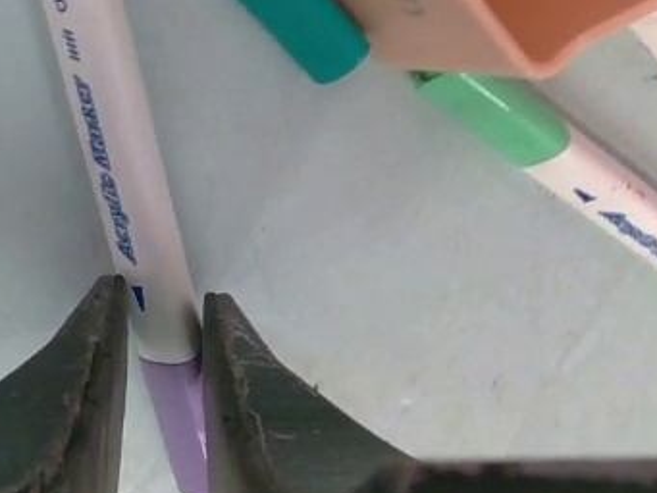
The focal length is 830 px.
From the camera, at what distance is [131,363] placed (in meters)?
0.152

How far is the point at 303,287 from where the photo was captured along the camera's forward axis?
164 millimetres

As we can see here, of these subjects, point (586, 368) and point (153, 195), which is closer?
point (153, 195)

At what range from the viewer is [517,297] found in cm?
18.7

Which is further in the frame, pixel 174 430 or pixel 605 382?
pixel 605 382

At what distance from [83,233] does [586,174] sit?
0.324ft

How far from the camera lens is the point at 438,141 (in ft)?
0.558

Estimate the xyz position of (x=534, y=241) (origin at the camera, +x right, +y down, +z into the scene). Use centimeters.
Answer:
(4.2, -0.1, 18.6)

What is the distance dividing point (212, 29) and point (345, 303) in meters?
0.060

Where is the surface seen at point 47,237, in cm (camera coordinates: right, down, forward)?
(-5.0, -0.1, 14.0)

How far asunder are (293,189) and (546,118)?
0.050 meters

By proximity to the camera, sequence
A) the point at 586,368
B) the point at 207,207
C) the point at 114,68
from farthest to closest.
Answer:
the point at 586,368 → the point at 207,207 → the point at 114,68

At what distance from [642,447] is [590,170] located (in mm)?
77

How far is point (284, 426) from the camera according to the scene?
0.288 feet

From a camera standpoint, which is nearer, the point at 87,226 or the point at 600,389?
the point at 87,226

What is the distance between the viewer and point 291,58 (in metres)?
0.152

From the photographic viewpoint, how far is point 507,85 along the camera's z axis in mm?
163

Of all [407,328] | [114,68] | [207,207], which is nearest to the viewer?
[114,68]

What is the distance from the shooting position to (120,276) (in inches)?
5.67

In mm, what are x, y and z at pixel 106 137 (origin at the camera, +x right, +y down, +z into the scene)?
(-37, -18, 134)

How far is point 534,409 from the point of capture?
19.7 cm
